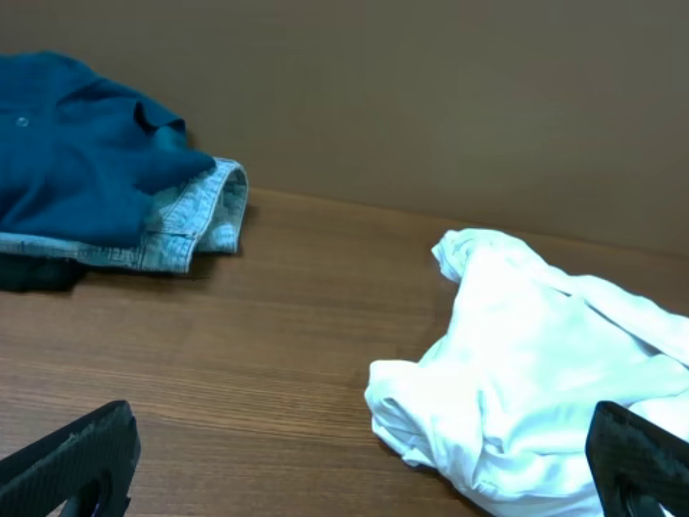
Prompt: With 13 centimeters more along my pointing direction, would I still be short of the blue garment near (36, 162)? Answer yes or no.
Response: yes

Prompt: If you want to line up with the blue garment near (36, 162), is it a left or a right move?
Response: left

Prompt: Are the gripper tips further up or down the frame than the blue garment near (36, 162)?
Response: down

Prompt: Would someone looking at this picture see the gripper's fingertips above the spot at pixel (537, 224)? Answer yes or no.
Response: no

